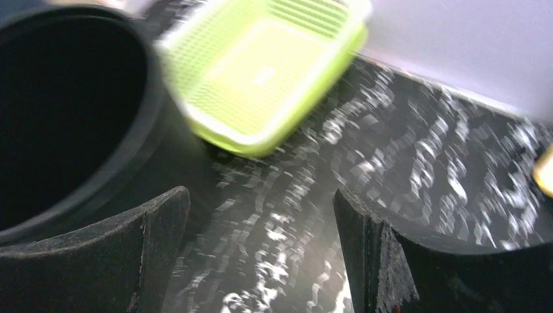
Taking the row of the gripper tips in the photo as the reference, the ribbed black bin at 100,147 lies above it.
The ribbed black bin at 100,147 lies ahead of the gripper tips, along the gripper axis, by 8 in.
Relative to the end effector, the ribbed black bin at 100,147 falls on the left.
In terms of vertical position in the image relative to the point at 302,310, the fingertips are further up.
